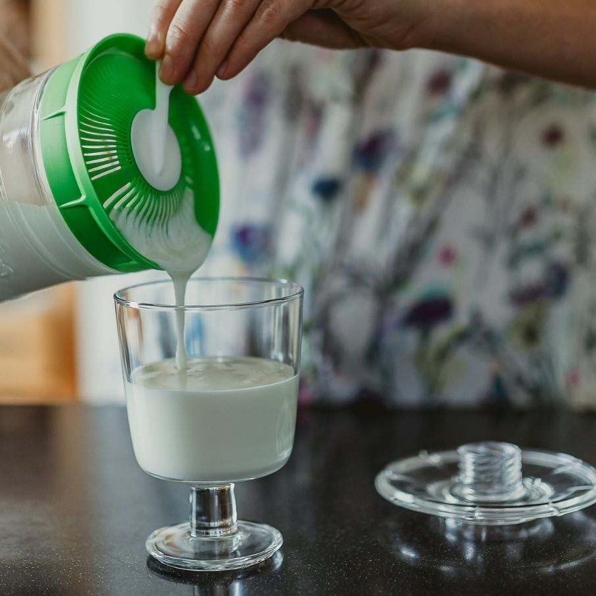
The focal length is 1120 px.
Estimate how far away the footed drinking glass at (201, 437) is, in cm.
70.0
